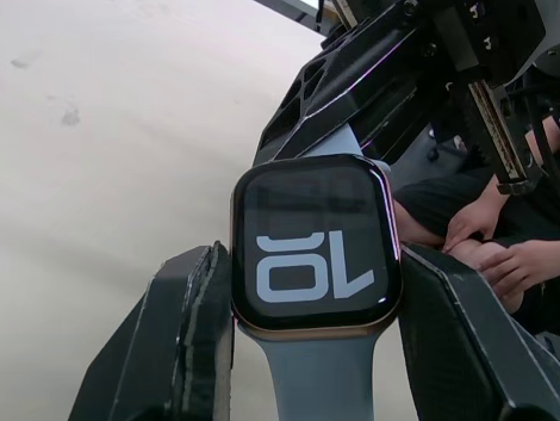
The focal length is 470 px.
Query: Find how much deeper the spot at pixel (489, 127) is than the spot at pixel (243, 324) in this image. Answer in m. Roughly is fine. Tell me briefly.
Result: About 0.06 m further away.
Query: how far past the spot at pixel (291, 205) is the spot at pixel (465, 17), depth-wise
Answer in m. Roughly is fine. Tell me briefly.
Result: The spot at pixel (465, 17) is 0.03 m farther back.
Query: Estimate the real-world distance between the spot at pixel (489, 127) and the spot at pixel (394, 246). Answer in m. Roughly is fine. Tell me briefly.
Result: Roughly 0.08 m.
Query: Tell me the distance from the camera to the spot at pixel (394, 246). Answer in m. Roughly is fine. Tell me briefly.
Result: Approximately 0.10 m.
